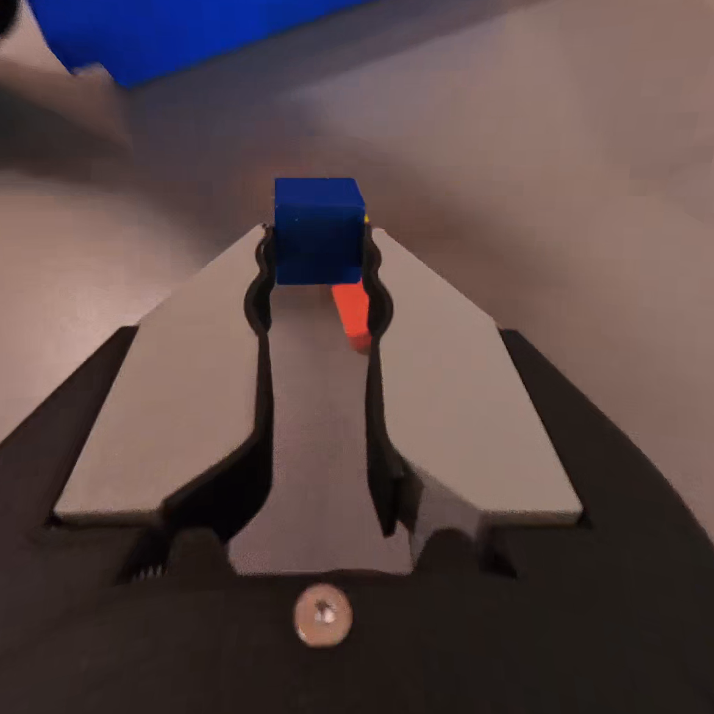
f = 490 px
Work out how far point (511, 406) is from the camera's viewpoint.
8.3 centimeters
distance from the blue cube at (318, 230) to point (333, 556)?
14.2 centimeters
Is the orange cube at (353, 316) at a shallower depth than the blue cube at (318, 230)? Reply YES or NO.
NO
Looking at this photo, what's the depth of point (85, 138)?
27.7 centimeters
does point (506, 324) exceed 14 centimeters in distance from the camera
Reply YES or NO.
YES
